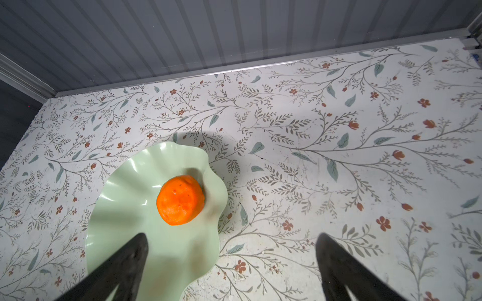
State the lateral offset of the big orange with respect to the gripper tips.
7.3 centimetres to the left
What is the depth gap between the gripper fingertips and the pale green fruit bowl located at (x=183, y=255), along the approach direction only?
10.6 centimetres
How far should you strafe to line up with the pale green fruit bowl?
7.5 centimetres to the left
In the wrist image, what vertical offset does the pale green fruit bowl have from the end effector's pointing axis?
17.8 centimetres down
What distance along the pointing axis separates the jaws from the big orange?
12.3 centimetres
